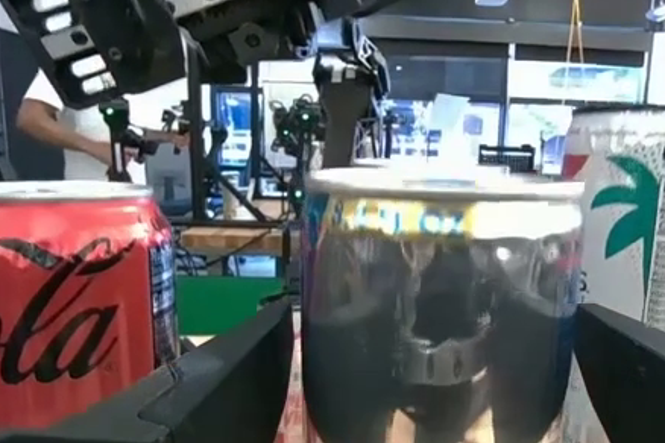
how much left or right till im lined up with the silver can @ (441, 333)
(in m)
left: 0.004 m
